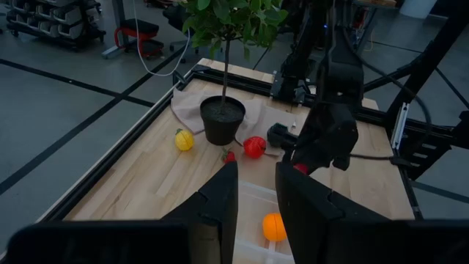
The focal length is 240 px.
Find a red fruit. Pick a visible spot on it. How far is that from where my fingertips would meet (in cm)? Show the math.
Where the fingertips would meet: at (258, 175), depth ≈ 11.0 cm
Red fruit: at (254, 144), depth ≈ 61.6 cm
Ahead = object depth - fingertip depth = 61.6 - 11.0 = 50.6 cm
Right of the fingertips ≈ 3.8 cm
Down from the fingertips ≈ 0.6 cm
Straight-line distance = √(ahead² + right² + down²) = √(50.6² + 3.8² + 0.6²) = 50.7 cm
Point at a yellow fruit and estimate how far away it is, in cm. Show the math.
Pixel: (183, 138)
Edges: (182, 150), (186, 131)
Apparent span = √((186 - 182)² + (150 - 131)²) = 19 px
Actual span ≈ 5.1 cm
Distance = focal length · actual span / apparent span = 240 · 5.1 / 19 = 64.4 cm
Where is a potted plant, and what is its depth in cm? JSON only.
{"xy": [223, 20], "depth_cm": 38.8}
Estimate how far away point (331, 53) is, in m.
0.424
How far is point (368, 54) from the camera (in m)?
3.691
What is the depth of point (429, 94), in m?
2.974
